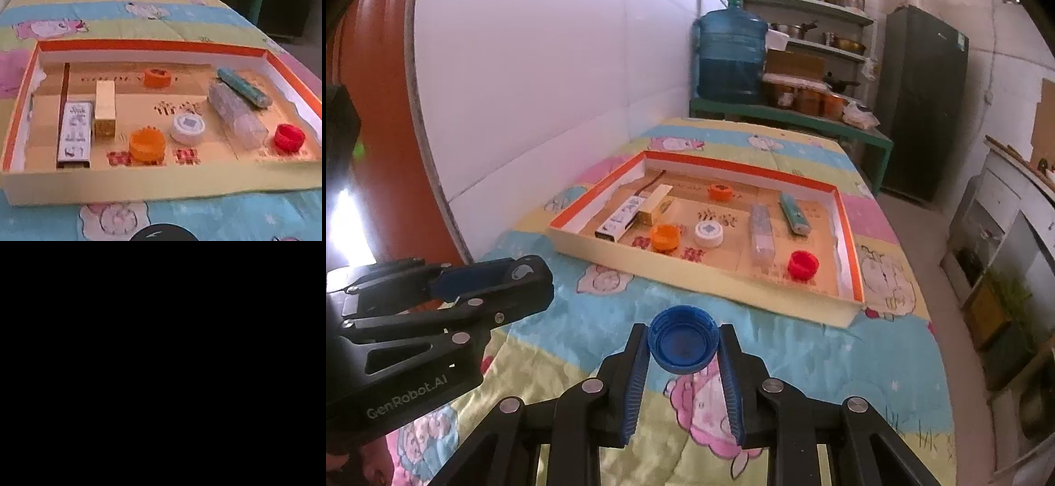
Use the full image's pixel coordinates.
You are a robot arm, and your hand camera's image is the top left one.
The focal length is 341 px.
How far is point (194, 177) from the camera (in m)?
0.237
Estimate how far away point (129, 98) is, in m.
0.332
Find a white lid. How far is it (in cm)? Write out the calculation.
Pixel: (188, 128)
Endpoints: (171, 124), (205, 132)
Span in pixels = √((205 − 171)² + (132 − 124)²) = 35 px
True span ≈ 3.0 cm
Depth = focal length × true span ÷ span in pixels = 341 × 3.0 ÷ 35 = 29.2 cm
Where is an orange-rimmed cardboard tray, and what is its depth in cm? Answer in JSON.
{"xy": [169, 180], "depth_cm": 23.3}
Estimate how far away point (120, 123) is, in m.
0.304
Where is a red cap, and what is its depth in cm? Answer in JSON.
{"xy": [290, 137], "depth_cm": 32.3}
